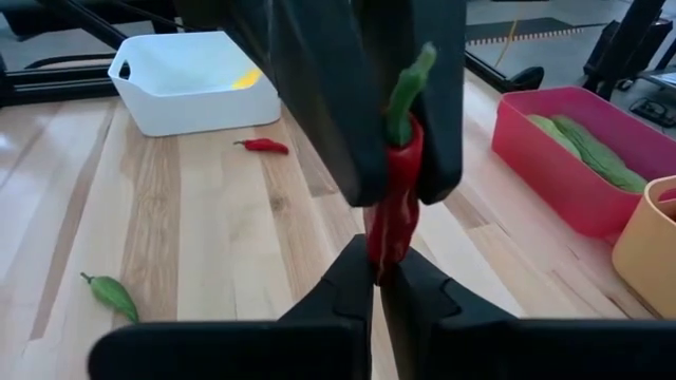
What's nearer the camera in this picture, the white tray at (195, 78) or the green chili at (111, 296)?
The green chili.
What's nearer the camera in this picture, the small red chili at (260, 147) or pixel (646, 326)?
Pixel (646, 326).
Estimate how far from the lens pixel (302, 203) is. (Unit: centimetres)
Roughly 35.4 centimetres.
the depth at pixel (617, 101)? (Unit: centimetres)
Roughly 242.3 centimetres.
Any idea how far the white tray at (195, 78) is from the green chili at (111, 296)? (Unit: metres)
Roughly 0.366 metres.
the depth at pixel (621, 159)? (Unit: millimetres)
Roughly 393 millimetres.
